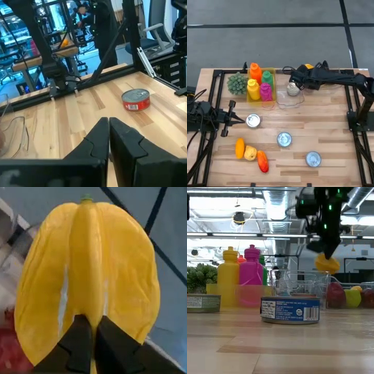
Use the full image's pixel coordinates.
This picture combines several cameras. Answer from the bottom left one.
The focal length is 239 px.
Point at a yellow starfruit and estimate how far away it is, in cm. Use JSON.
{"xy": [87, 283], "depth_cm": 10.5}
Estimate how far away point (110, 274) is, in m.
0.118
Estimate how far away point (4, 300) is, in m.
0.277
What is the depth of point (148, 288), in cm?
12.8
